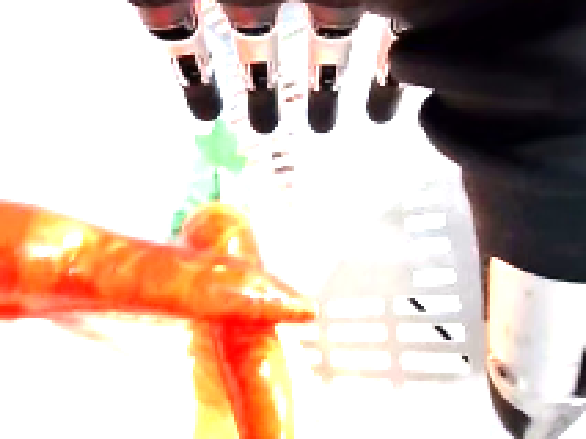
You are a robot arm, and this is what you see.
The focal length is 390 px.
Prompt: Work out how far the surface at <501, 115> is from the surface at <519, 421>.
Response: 107 millimeters.

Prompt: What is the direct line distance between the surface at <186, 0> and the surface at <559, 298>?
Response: 104 millimeters.

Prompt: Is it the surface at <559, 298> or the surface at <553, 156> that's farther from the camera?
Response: The surface at <559, 298>.

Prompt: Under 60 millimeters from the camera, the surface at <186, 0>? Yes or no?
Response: No.

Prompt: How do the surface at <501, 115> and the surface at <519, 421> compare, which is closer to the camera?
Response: The surface at <501, 115>.

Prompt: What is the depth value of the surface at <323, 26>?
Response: 134 millimeters.

